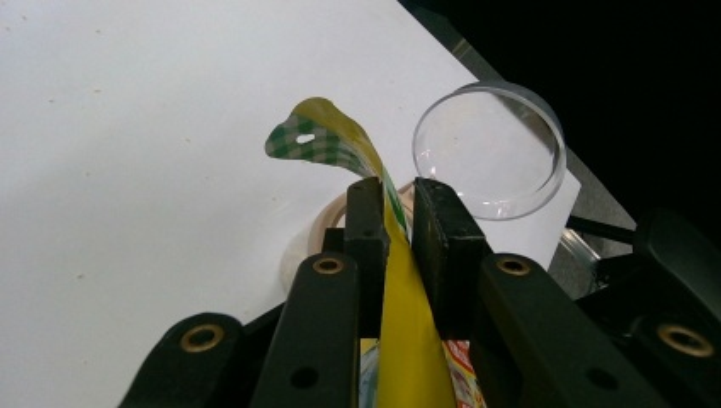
distance from camera to pixel x=172, y=235 (m)?
0.255 m.
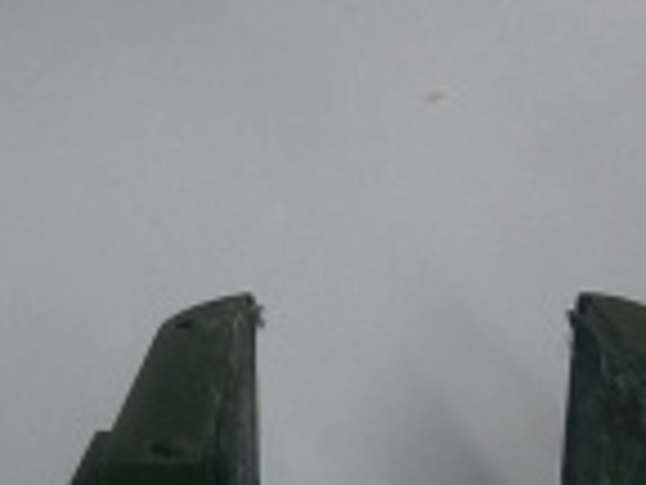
distance from camera to pixel x=509, y=478 (m)?
0.132 m.
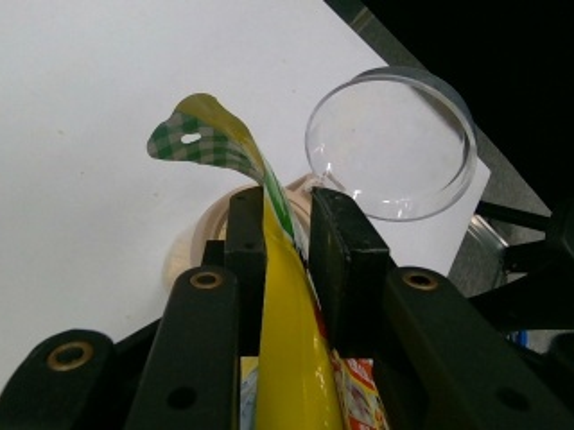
distance from camera to pixel x=314, y=33 (m)?
0.394 m.
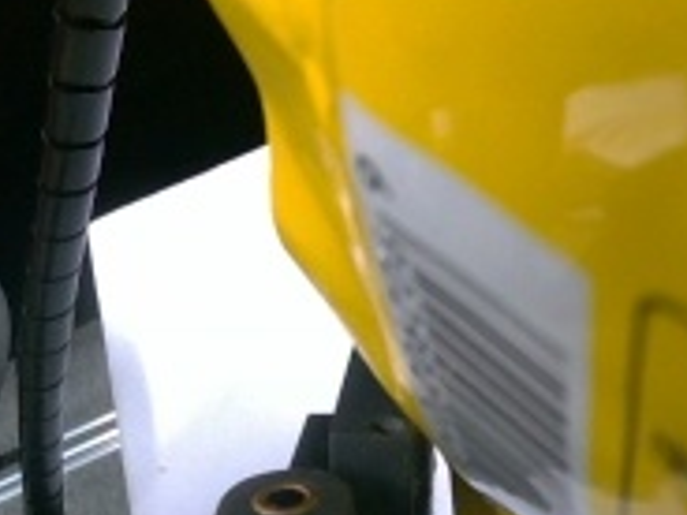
distance from camera to pixel x=274, y=304 (m)?
0.323 m.
